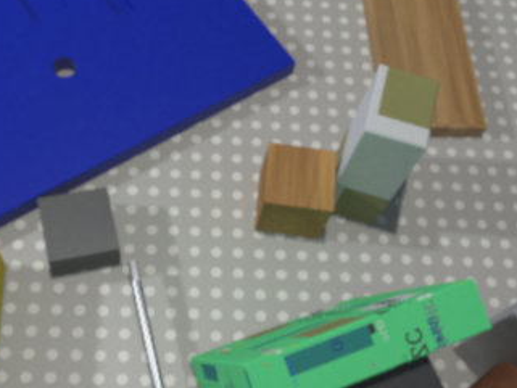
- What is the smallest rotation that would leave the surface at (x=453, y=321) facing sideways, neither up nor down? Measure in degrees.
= 74
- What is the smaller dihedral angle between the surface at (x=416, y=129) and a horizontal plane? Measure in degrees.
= 0
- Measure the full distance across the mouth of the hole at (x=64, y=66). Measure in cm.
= 1.2
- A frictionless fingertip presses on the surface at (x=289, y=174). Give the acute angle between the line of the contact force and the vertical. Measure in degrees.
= 0
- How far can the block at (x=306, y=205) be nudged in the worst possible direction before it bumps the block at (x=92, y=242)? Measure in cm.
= 6.6
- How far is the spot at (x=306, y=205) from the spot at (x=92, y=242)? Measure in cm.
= 9.8
